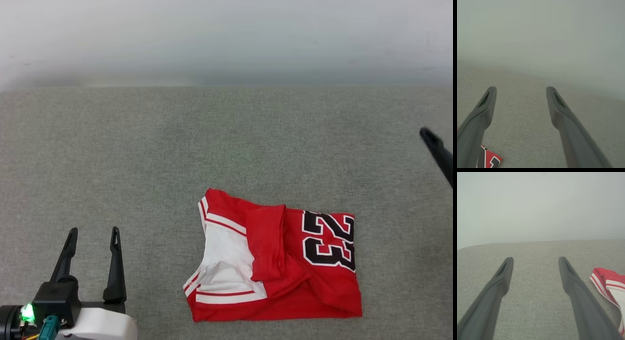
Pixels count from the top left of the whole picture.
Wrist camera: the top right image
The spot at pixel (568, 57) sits 56 cm from the camera.
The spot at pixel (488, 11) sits 51 cm from the camera.
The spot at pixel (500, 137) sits 29 cm from the camera.
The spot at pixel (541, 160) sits 27 cm from the camera.
